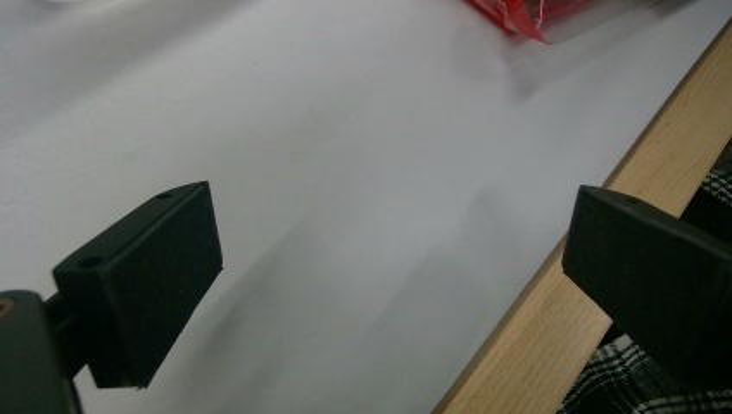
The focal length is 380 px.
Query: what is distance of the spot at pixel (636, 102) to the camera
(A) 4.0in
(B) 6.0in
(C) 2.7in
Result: B
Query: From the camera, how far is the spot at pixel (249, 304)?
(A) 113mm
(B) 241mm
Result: A
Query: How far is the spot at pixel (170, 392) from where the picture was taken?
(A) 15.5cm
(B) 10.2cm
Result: B
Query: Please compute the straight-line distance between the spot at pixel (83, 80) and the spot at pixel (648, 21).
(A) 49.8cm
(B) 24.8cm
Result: B
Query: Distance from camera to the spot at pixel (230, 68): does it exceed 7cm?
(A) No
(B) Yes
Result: B
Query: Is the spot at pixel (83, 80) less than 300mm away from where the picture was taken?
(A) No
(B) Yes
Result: B
